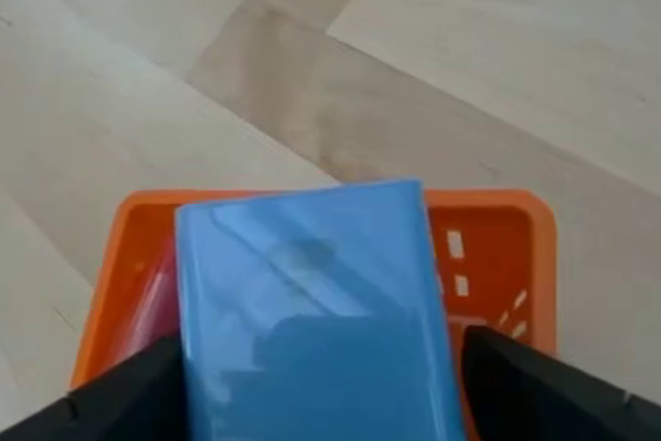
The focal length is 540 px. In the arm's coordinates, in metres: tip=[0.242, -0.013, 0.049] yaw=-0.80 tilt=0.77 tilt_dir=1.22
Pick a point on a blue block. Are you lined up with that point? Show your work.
Blue block: pixel (313, 347)
Going straight down, the gripper lands at: (338, 353)
Gap right in the picture ≈ 0.003 m
Gap up in the picture ≈ -0.003 m
Picture right, in the arm's axes = (cos(yaw), sin(yaw)) = (cos(-0.80), sin(-0.80)) = (0.697, -0.717)
Picture up, in the arm's axes = (-sin(yaw), cos(yaw)) = (0.717, 0.697)
Move = gap right × picture right + gap up × picture up = 0.003 × (0.697, -0.717) + (-0.003) × (0.717, 0.697) = (0.000, -0.004) m
New position = tip + move = (0.242, -0.013) + (0.000, -0.004) = (0.242, -0.017) m
Length of the move = √(0.000² + (-0.004)²) = 0.004 m
Lined up (within 0.02 m)? 0.004 < 0.02, so yes
